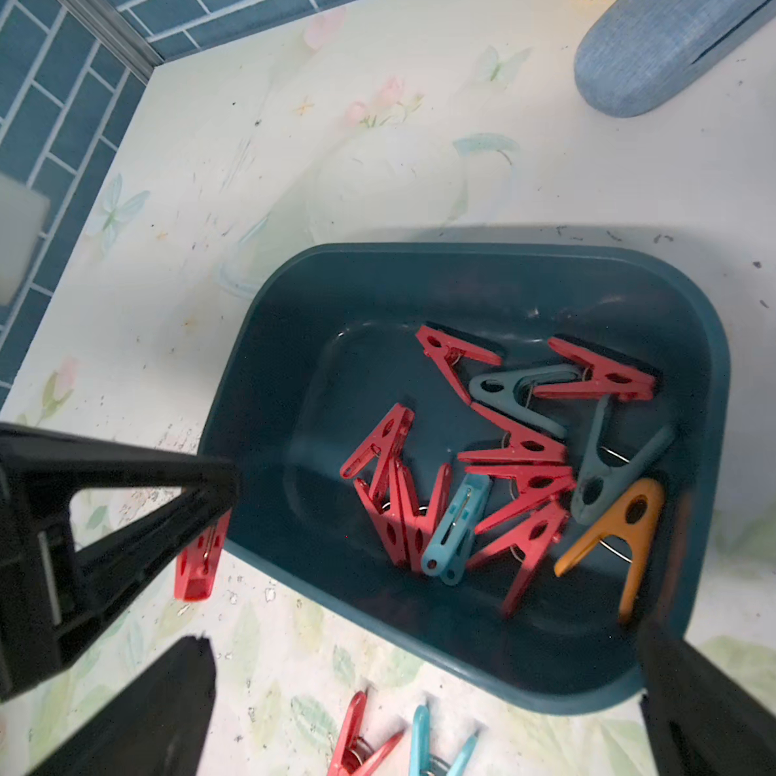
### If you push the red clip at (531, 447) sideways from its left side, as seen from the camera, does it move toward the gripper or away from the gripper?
Away from the gripper

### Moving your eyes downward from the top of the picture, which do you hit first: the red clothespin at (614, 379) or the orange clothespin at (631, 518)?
The red clothespin

